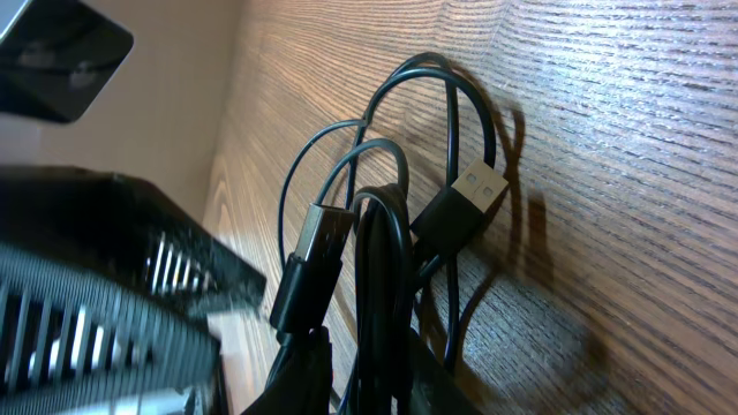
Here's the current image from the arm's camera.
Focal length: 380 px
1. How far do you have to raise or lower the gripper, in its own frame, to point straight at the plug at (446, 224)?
up by 2.4 centimeters
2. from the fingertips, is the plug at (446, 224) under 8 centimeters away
yes
